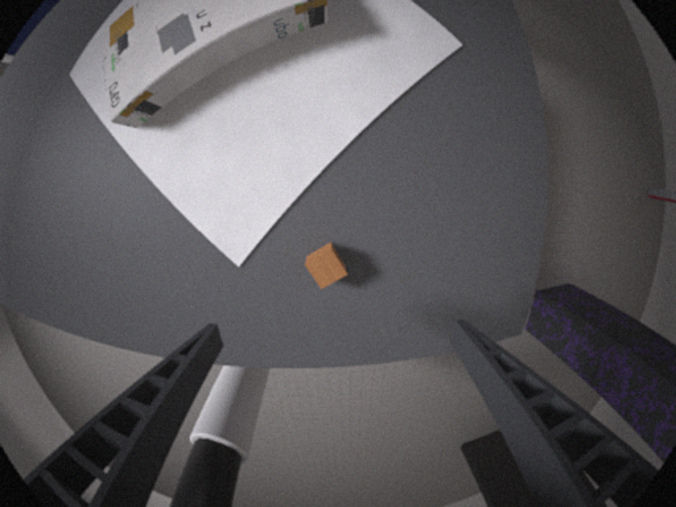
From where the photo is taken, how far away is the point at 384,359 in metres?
0.218

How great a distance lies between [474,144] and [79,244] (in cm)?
43.1

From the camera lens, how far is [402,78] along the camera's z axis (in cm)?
15.1

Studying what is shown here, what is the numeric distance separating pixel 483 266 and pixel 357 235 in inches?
4.95

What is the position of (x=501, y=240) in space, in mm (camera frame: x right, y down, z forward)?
(155, -12, 193)

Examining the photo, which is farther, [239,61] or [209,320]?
[209,320]

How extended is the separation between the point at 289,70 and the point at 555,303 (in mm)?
1268

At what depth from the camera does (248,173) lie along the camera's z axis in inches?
6.50

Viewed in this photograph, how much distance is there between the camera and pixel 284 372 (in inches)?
36.92

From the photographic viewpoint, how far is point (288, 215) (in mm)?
177

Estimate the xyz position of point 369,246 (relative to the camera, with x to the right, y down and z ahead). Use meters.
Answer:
(0.024, -0.006, 0.187)

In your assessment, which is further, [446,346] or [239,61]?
[446,346]

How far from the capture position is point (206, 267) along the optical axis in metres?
0.184

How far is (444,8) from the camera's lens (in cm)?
12.9

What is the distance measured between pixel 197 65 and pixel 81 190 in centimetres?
19.8

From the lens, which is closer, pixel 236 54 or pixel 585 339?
pixel 236 54

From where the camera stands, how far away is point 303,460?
1166 millimetres

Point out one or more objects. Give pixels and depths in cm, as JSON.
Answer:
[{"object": "book", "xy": [188, 45], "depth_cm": 10.2}, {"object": "cube", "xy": [325, 266], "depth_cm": 16.7}]
